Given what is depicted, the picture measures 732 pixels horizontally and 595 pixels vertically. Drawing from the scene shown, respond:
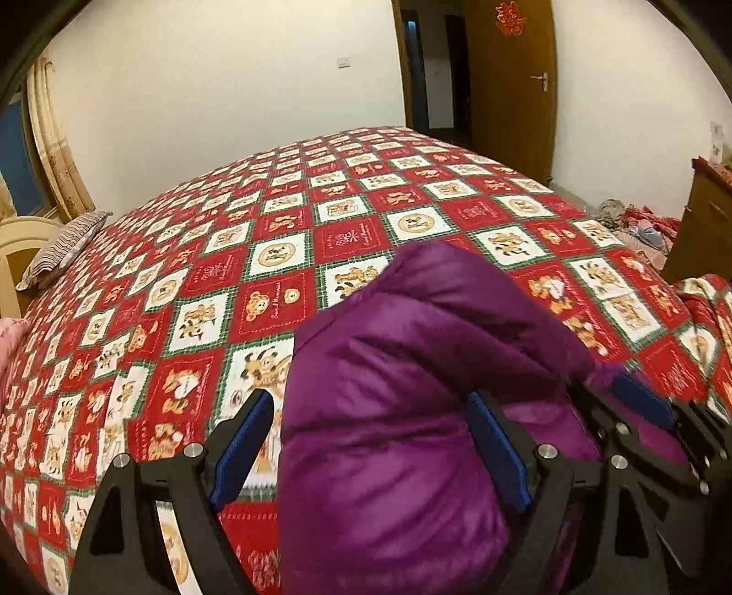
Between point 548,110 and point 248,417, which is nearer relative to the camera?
point 248,417

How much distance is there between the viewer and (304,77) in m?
1.29

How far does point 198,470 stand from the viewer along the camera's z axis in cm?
5.8

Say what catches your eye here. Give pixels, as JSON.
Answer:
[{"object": "purple puffer jacket", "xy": [411, 389]}]

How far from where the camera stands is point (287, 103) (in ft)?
4.51

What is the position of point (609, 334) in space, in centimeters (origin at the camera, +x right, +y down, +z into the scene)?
(23.8, 2.2, 20.4)

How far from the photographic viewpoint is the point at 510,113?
4.781 feet

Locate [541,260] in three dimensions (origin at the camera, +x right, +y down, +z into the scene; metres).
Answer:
(0.207, -0.063, 0.290)

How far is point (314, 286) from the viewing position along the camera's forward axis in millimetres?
300

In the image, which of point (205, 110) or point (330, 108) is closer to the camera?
point (205, 110)

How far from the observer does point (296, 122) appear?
4.869ft

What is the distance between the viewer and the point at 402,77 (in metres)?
1.46

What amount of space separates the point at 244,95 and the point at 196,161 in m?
0.53

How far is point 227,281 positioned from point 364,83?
1.87 m

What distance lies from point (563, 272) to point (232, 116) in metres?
1.90

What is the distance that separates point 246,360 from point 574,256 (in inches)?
15.81

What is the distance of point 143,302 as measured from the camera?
1.094ft

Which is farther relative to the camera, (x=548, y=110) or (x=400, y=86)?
(x=400, y=86)
